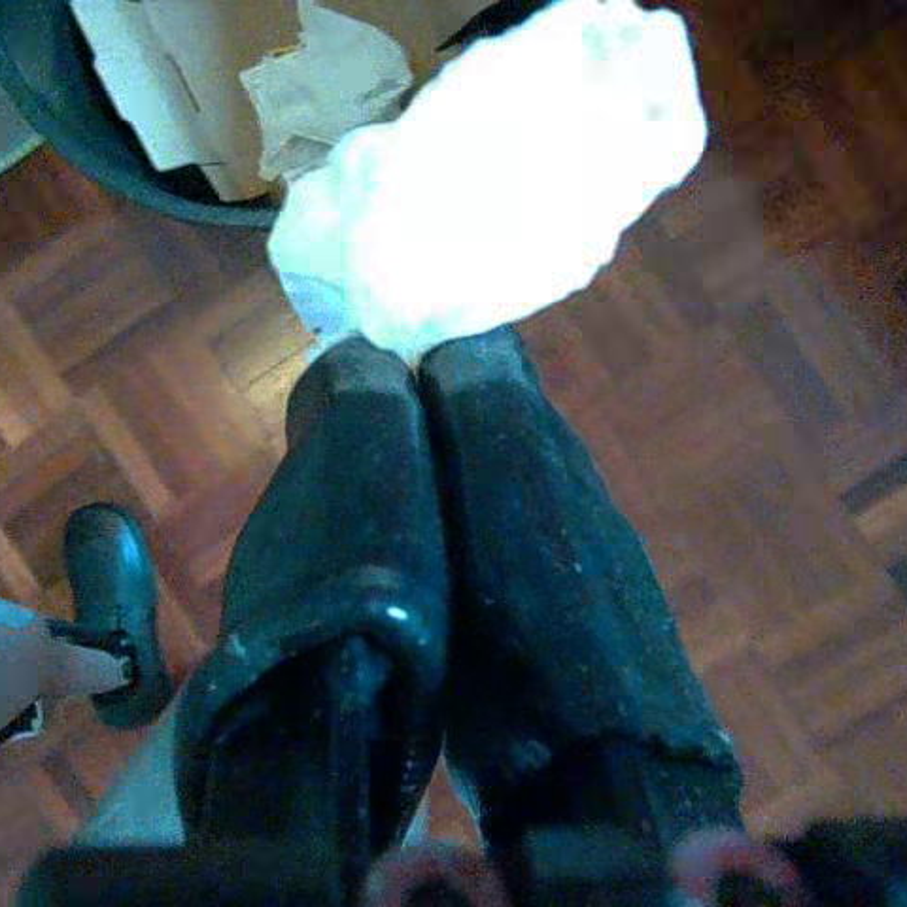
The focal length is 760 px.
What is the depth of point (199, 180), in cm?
52.0
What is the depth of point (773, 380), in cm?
65.4
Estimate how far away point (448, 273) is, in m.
0.079
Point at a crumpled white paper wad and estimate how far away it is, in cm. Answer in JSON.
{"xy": [496, 172], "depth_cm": 7.9}
